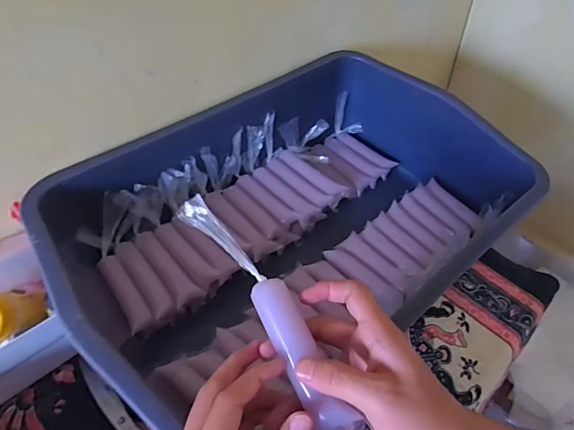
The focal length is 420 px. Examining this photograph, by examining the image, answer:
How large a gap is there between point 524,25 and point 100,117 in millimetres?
767

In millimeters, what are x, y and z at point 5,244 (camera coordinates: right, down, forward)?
(-283, 31, 472)

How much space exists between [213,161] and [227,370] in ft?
1.072

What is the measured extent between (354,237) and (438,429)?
0.312 m

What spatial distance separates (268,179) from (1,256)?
0.304m

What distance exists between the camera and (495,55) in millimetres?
837

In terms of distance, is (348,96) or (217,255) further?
(348,96)

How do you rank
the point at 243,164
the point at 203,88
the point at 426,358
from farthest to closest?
the point at 243,164 > the point at 203,88 > the point at 426,358

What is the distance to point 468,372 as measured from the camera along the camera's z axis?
448 mm

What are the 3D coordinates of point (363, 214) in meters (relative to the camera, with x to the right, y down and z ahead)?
(0.109, -0.001, 0.573)

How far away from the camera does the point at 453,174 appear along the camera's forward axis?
1.870 ft

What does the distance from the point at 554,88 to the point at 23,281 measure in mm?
922

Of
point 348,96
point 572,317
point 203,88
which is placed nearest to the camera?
point 203,88

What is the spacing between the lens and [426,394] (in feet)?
0.788

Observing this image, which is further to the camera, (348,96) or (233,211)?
(348,96)

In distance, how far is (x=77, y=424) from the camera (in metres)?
0.446

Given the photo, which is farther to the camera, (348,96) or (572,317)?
(572,317)

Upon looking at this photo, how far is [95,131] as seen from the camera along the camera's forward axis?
477mm

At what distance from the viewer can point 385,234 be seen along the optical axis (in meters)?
0.532

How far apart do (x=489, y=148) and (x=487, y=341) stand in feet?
0.795

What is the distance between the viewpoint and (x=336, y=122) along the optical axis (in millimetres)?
678

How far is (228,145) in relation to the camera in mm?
559

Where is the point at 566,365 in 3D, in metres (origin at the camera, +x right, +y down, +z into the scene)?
(0.546, 0.294, 0.740)
